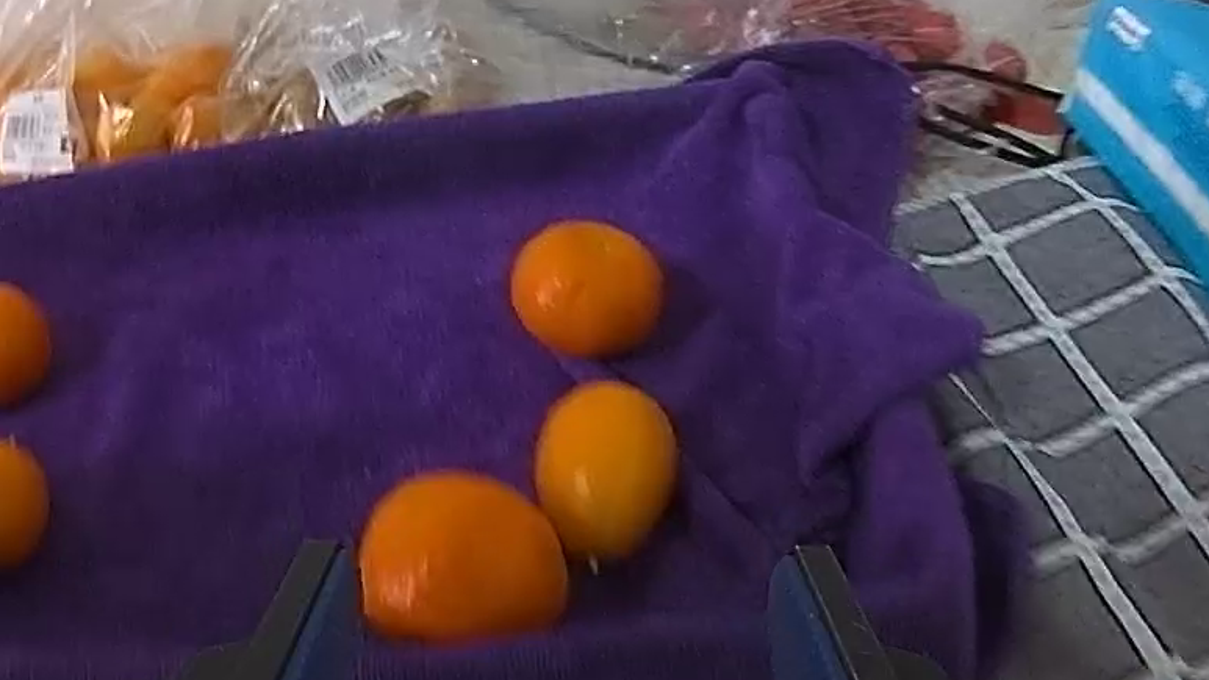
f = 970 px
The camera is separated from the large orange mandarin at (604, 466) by 20.7 centimeters.
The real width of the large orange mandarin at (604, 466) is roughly 3.1 centimeters.
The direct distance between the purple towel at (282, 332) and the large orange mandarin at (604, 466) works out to 12.9 centimeters.
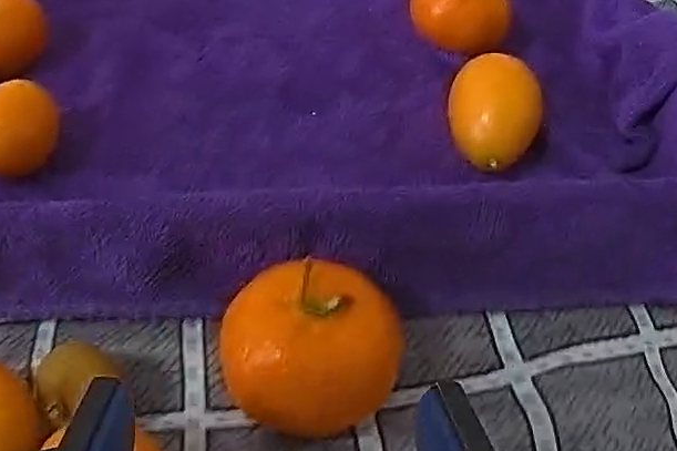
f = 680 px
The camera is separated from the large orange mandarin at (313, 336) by 14.4 centimeters.
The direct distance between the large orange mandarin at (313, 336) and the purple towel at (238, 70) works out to 14.4 centimeters.
